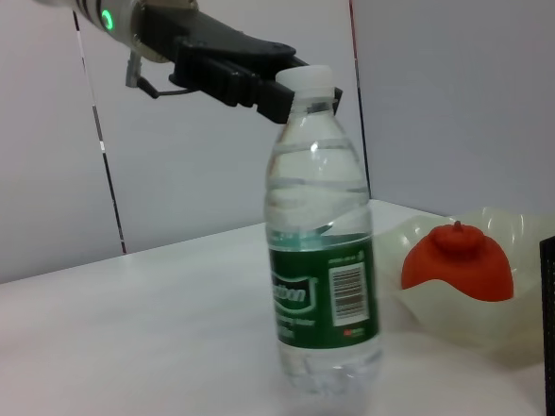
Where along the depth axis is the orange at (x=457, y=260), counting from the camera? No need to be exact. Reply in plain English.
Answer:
From where the picture was taken, the orange at (x=457, y=260) is about 473 millimeters away.
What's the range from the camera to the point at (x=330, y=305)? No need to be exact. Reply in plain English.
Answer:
Along the camera's viewing axis, the point at (x=330, y=305) is 332 millimeters out.
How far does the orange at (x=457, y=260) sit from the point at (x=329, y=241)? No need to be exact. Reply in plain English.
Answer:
The Euclidean distance from the point at (x=329, y=241) to the orange at (x=457, y=260) measures 189 millimeters.
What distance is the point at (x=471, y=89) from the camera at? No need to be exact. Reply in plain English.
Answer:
The photo places the point at (x=471, y=89) at a depth of 687 millimeters.
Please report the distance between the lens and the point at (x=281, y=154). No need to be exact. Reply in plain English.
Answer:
The distance from the camera to the point at (x=281, y=154) is 340 millimeters.
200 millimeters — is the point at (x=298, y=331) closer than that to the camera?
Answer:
no
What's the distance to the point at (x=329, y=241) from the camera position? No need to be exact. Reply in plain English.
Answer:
In camera coordinates, the point at (x=329, y=241) has a depth of 328 millimeters.
